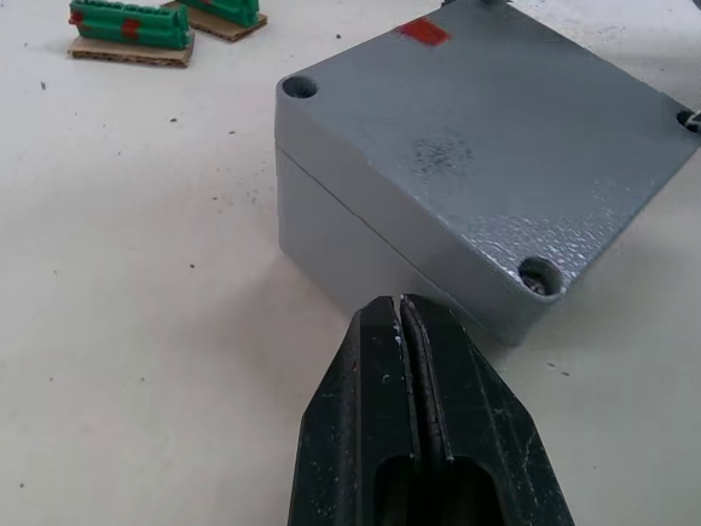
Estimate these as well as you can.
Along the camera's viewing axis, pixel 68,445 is 10.9 cm out.
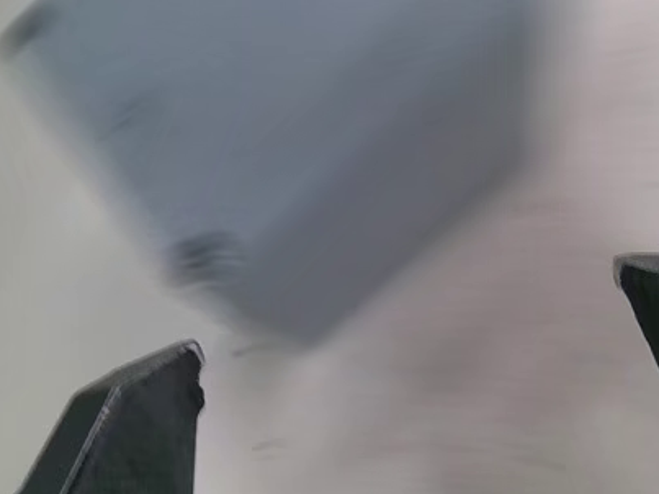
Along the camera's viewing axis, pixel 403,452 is 12.5 cm out.
